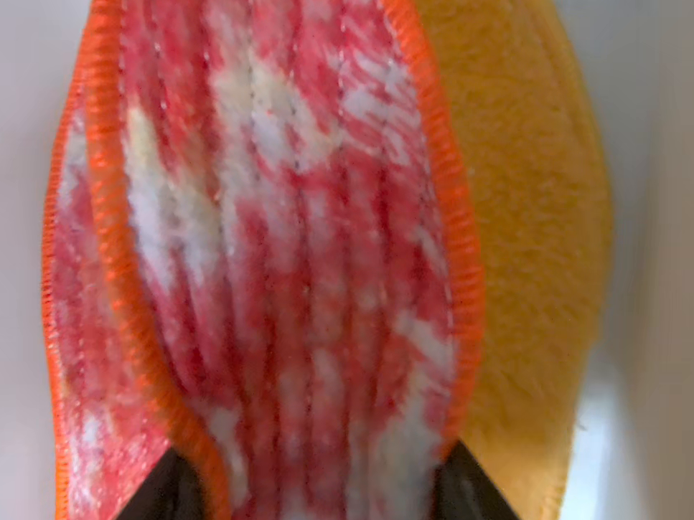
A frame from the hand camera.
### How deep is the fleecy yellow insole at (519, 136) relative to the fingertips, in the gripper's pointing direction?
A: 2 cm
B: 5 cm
B

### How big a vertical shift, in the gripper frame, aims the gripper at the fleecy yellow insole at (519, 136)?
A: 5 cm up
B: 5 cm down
A

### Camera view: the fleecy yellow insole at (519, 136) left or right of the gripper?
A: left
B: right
B

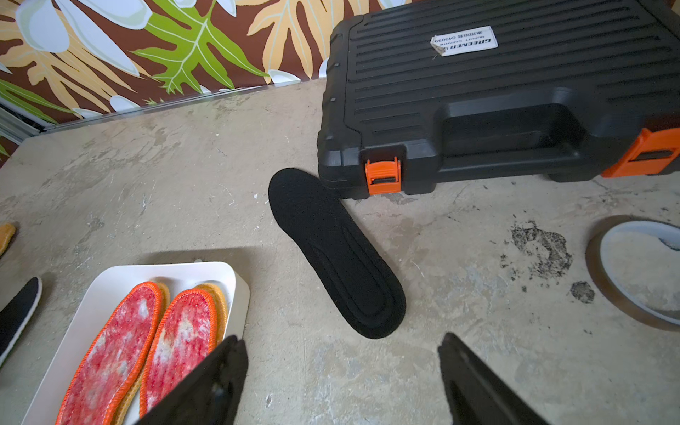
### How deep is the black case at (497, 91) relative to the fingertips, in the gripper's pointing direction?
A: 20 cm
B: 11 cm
A

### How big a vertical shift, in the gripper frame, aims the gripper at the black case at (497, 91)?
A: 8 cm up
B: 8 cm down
A

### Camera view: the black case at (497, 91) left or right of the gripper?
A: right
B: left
A

